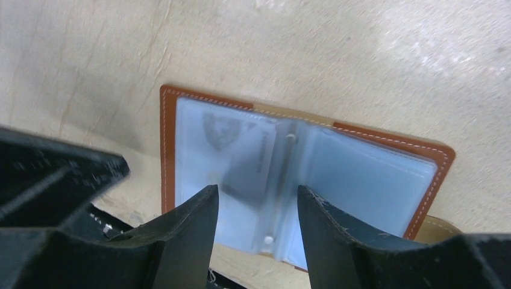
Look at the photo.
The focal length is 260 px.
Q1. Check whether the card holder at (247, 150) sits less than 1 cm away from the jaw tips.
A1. no

